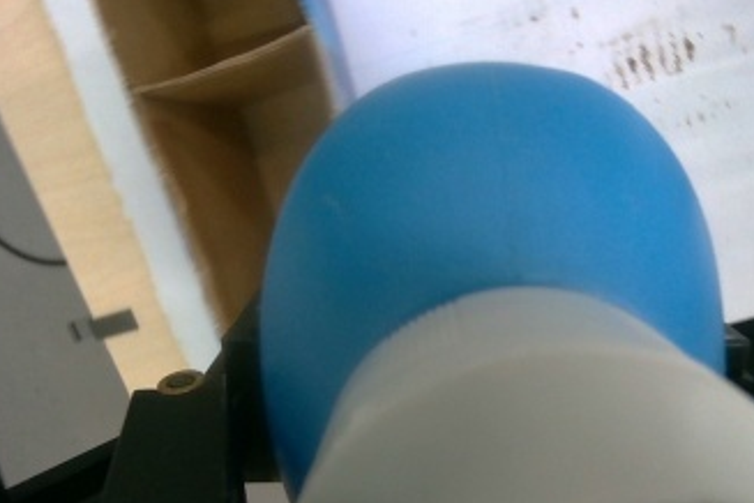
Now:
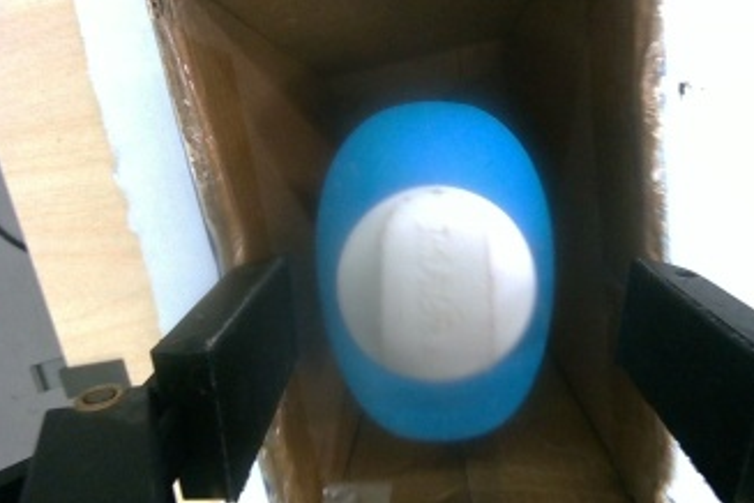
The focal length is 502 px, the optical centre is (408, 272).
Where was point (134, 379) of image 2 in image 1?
[140, 321]
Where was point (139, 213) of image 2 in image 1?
[130, 207]
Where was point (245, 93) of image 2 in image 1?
[177, 138]
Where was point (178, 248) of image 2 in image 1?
[159, 227]
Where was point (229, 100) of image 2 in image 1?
[168, 143]
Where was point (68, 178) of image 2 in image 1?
[79, 189]
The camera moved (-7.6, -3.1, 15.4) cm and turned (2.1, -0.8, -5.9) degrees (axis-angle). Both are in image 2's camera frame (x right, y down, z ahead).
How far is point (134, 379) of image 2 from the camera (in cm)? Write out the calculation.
In image 1: (140, 321)
Lens distortion: small
With the camera's turn undone = (140, 321) rotated by (-2.1, 0.8, 5.9) degrees = (144, 312)
Shift in y = 312 − 379 = -67 px
Pixels from centre = 312 − 272 = 40 px
Depth = (focal length × move down − pixels from centre × move ahead) / shift = (502 × (-3.1) − 40 × 15.4) / (-67) = (-1556.2 − 616) / (-67) = -2172.2 / (-67) = 32.4 cm
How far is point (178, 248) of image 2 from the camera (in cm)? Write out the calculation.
In image 1: (159, 227)
Lens distortion: small
With the camera's turn undone = (159, 227) rotated by (-2.1, 0.8, 5.9) degrees = (173, 221)
Shift in y = 221 − 248 = -27 px
Pixels from centre = 221 − 272 = -51 px
Depth = (focal length × move down − pixels from centre × move ahead) / shift = (502 × (-3.1) − (-51) × 15.4) / (-27) = (-1556.2 − (-785.4)) / (-27) = -770.8 / (-27) = 28.5 cm
